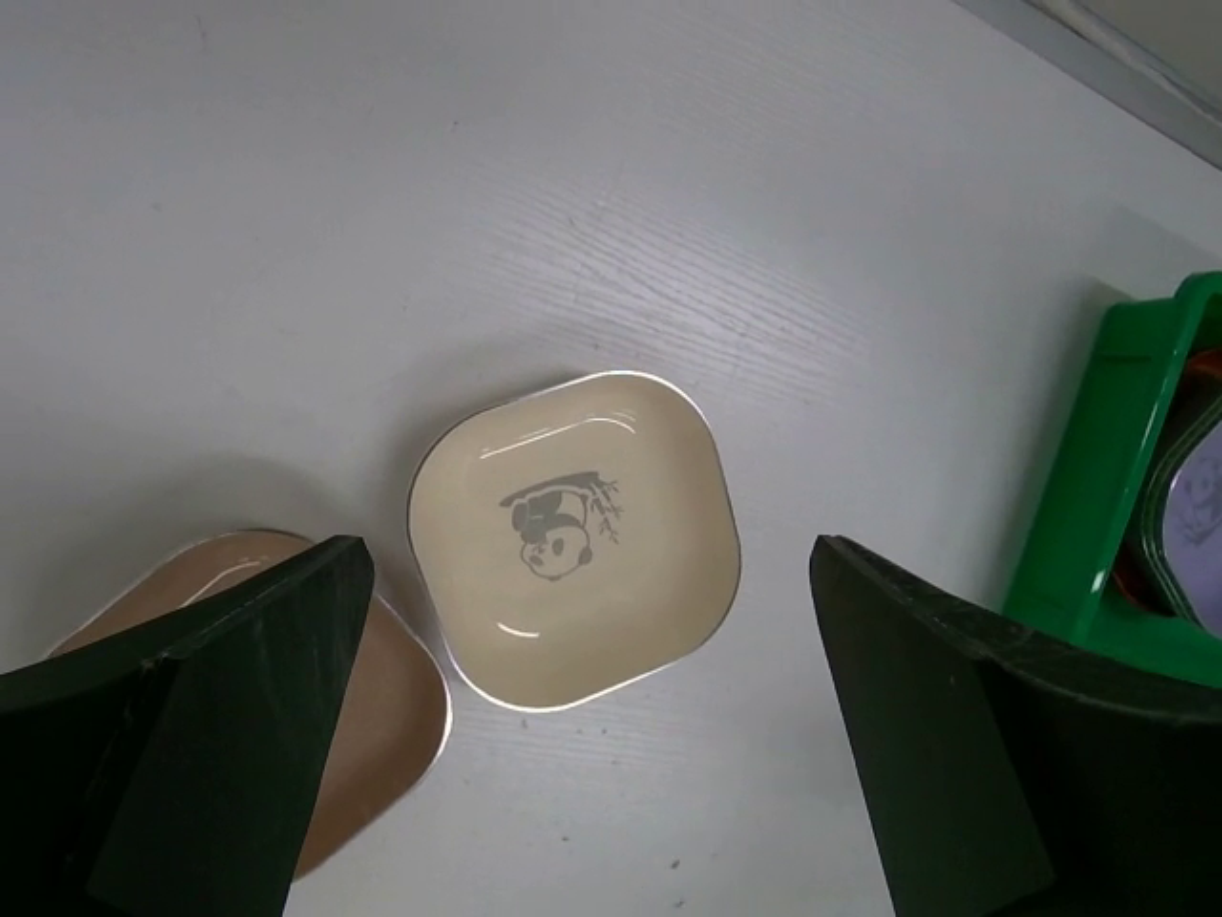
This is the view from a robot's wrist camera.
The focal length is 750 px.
1. In terms of width, is the cream rounded-square plate at x=575, y=535 larger than 300 mm?
no
2. In the image, is the cream rounded-square plate at x=575, y=535 up or down from the tan-pink plate at x=392, y=730?
up
3. Move the tan-pink plate at x=392, y=730, not the camera: which way, horizontally, gets it centred in the image?
right
